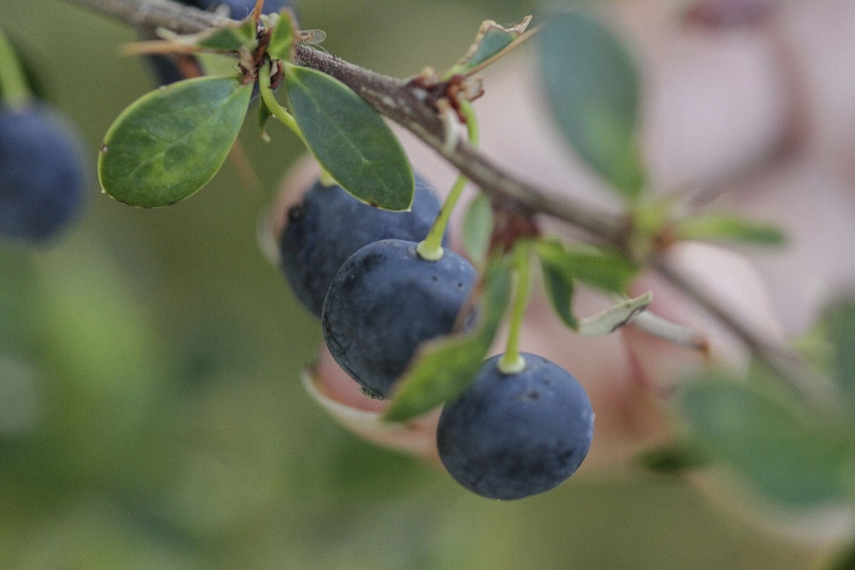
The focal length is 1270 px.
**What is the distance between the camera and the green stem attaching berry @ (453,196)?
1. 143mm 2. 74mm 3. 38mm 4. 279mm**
2. 74mm

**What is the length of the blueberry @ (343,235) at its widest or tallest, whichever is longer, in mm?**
11mm

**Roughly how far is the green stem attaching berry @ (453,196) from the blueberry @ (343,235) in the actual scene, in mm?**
13mm

